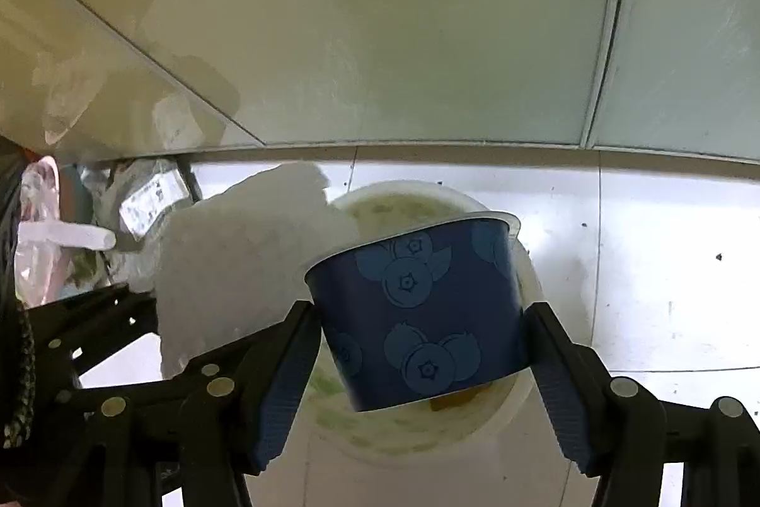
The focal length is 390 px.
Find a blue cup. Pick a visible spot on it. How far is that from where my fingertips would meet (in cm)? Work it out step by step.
Where the fingertips would meet: pixel (419, 320), depth: about 12.9 cm
Blue cup: pixel (421, 313), depth: about 9.5 cm
Ahead = object depth - fingertip depth = 9.5 - 12.9 = -3.4 cm
Right of the fingertips: about 0.0 cm
Down from the fingertips: about -1.1 cm
Distance = sqrt(ahead^2 + right^2 + down^2) = sqrt((-3.4)^2 + 0.0^2 + (-1.1)^2) = 3.6 cm
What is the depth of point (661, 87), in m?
0.21
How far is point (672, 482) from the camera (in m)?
0.28
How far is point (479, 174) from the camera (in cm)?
41.5
